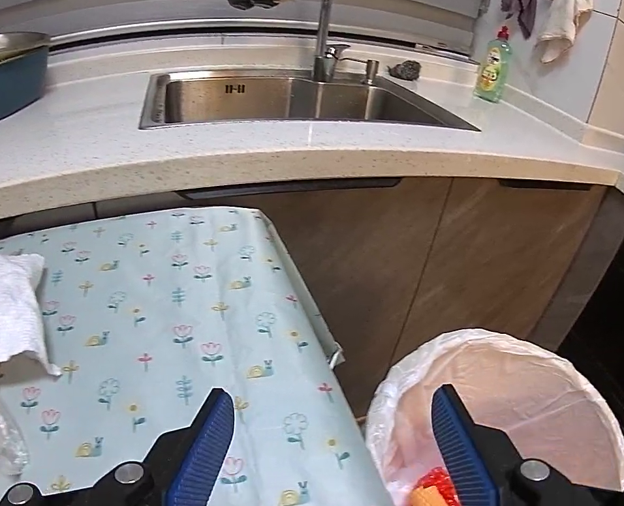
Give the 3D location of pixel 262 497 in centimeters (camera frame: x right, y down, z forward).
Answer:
(-3.1, 14.2, 20.3)

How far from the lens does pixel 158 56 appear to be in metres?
0.820

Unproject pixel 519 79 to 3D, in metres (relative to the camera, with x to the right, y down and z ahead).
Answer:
(0.586, -0.512, 0.968)

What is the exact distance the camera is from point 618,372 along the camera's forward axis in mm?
760

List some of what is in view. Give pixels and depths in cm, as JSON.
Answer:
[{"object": "bin", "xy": [557, 418], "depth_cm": 33.6}, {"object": "table", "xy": [199, 321], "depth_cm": 31.6}]

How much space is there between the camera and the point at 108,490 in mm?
64

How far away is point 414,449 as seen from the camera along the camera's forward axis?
44.3 cm

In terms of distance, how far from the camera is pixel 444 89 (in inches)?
38.97

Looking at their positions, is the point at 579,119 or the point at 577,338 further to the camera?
the point at 577,338

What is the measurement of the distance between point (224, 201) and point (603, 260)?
2.897ft

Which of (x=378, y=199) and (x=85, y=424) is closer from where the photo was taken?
(x=85, y=424)

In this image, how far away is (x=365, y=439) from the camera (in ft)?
0.867

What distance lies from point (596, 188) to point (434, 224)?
469 millimetres

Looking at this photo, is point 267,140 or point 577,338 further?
point 577,338

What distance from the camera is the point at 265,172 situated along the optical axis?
470 millimetres

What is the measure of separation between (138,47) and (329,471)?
0.962 metres

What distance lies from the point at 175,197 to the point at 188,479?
431 millimetres

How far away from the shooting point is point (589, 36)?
71.0 cm
